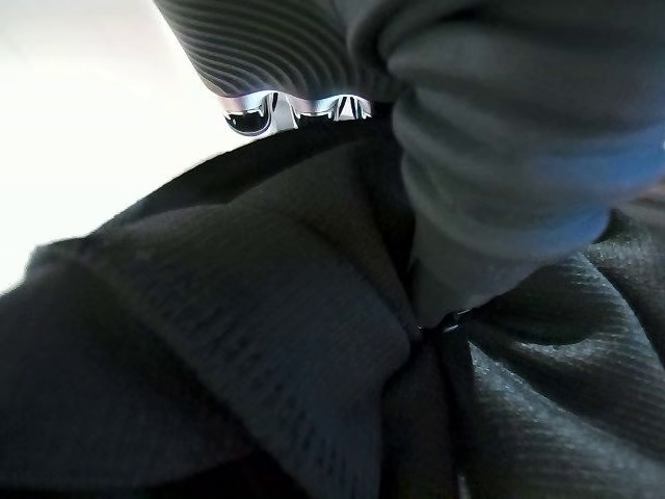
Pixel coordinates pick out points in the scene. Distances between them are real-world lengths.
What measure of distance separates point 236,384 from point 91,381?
1.9cm

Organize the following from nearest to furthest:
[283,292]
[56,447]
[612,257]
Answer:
[56,447] → [283,292] → [612,257]

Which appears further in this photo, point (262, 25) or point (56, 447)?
point (262, 25)

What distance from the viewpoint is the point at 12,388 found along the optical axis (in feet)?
0.128

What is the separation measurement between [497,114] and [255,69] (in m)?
0.057

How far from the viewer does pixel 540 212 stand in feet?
0.194

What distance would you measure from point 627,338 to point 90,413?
0.098 m

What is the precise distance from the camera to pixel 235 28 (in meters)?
0.070

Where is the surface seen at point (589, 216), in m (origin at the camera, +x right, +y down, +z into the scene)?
(0.046, -0.010, 0.061)

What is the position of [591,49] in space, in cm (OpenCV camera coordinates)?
(3.2, -2.8, 4.2)

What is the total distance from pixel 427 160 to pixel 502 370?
0.161ft

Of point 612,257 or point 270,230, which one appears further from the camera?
point 612,257

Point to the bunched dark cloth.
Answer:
(261, 364)

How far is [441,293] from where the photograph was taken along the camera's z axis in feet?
0.227

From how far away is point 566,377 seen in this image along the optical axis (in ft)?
0.226

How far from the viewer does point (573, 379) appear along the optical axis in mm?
69

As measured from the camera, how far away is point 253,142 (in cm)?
8.3

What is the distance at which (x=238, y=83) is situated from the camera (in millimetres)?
83
